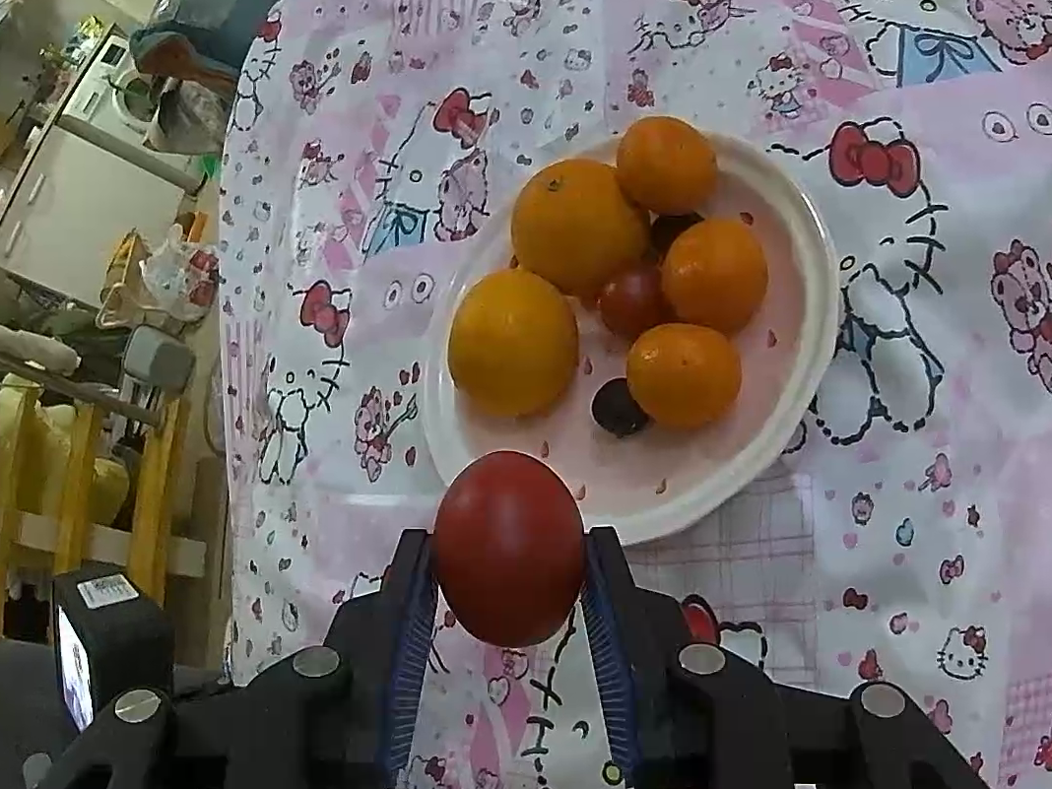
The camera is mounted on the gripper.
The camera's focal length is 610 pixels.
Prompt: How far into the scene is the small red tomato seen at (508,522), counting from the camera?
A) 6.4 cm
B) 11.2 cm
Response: B) 11.2 cm

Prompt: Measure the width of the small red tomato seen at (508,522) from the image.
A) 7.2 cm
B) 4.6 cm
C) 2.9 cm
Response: C) 2.9 cm

